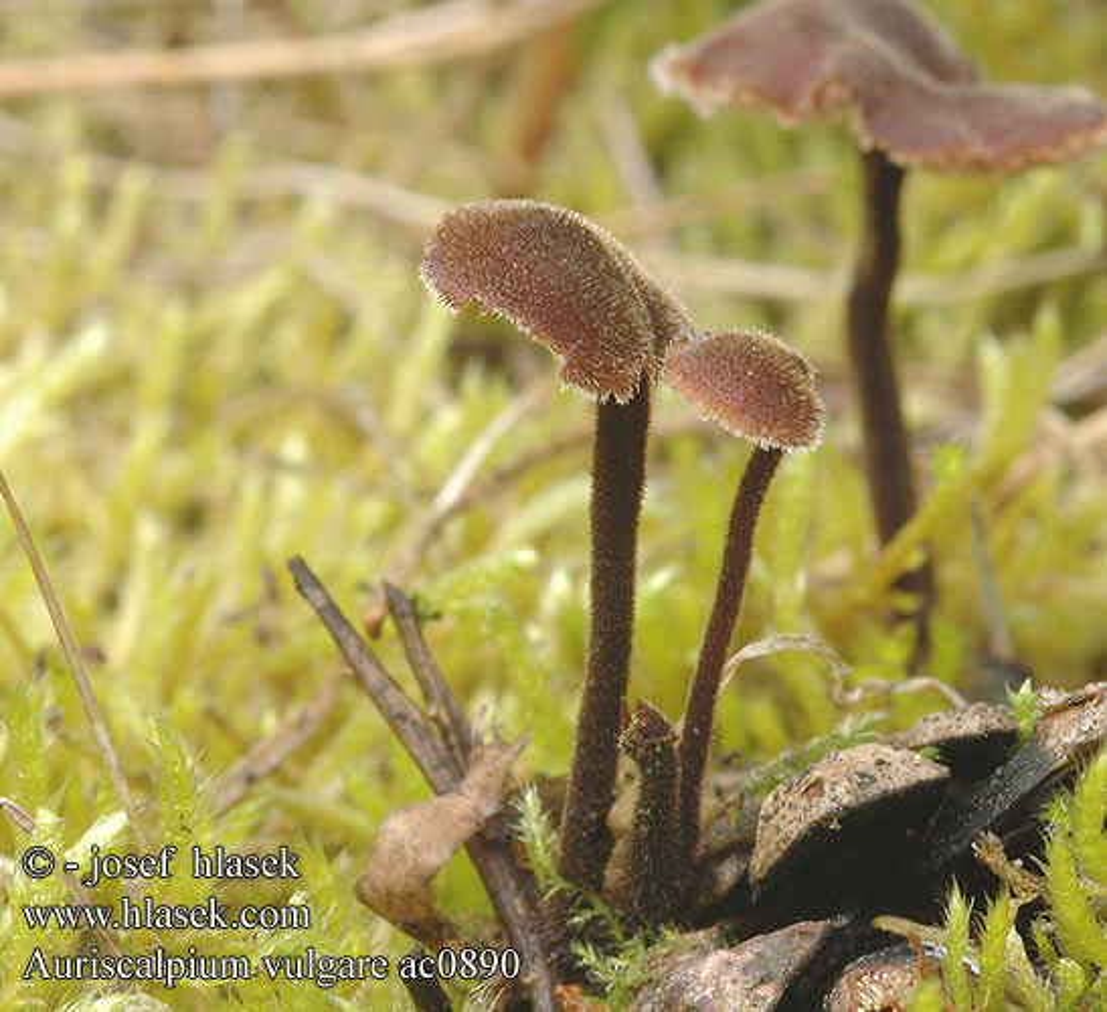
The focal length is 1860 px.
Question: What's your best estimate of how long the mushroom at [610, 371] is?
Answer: around 4 centimetres

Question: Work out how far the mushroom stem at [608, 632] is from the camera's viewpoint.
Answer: around 13 centimetres

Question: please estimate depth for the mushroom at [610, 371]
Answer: around 12 centimetres

